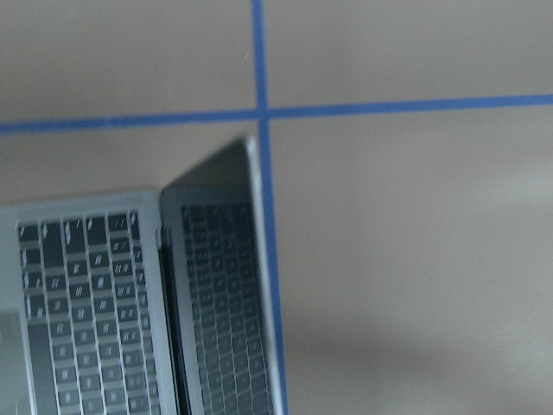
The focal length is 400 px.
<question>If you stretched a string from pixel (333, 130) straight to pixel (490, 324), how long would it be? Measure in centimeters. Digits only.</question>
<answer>24.4</answer>
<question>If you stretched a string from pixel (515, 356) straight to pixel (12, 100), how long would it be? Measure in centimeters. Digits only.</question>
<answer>53.0</answer>
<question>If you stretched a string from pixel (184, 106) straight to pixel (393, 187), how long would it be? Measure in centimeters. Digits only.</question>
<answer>21.1</answer>
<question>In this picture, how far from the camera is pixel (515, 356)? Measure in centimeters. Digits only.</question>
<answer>39.4</answer>
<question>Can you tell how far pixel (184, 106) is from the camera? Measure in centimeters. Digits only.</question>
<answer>36.8</answer>
